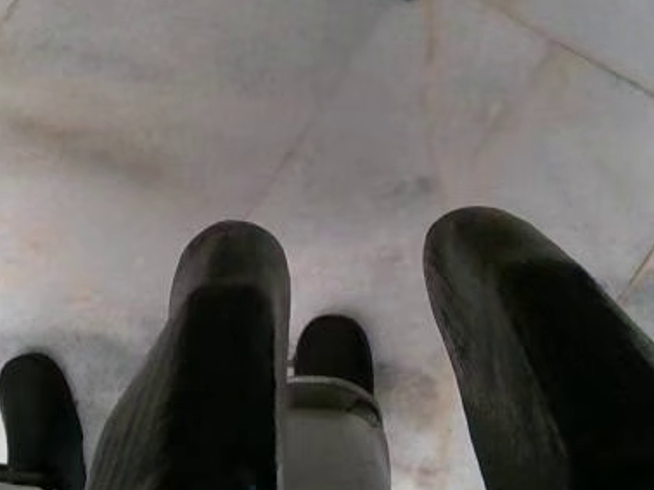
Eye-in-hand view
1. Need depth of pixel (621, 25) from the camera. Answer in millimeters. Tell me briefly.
Pixel (621, 25) lies at roughly 646 mm from the camera.
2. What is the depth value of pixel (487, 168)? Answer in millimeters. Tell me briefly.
The distance between the lens and pixel (487, 168) is 644 mm.
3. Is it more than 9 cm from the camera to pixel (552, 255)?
Yes
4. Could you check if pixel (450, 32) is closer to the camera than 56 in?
Yes
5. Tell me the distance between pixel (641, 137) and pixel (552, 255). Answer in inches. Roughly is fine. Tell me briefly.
Pixel (641, 137) and pixel (552, 255) sit about 23 in from each other.
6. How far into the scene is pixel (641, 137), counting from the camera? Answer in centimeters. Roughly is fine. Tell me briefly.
Pixel (641, 137) lies at roughly 64 cm from the camera.
